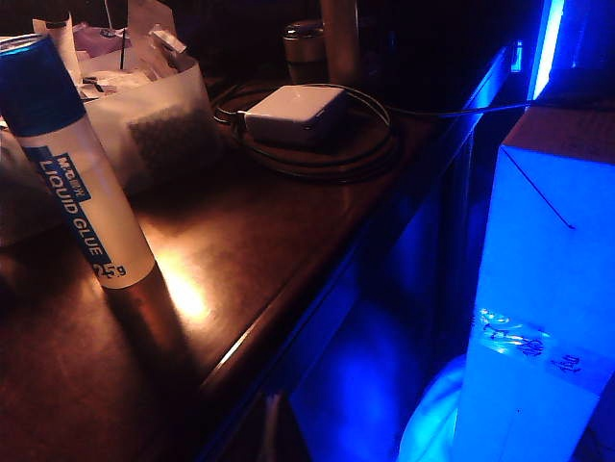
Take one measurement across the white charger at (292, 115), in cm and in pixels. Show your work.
Real size ≈ 9.4 cm
Opposite edges: (244, 115), (340, 115)
Size in the image = 340 − 244 = 96 px
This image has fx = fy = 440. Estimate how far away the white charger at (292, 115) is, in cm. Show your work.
Distance from the camera = focal length × real size / size in the image = 440 × 9.4 / 96 = 43.1 cm
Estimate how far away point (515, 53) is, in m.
0.608
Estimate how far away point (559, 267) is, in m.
0.332
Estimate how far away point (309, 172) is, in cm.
37.4
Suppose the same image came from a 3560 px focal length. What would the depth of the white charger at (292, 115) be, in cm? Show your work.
Distance from the camera = focal length × real size / size in the image = 3560 × 9.4 / 96 = 348.6 cm
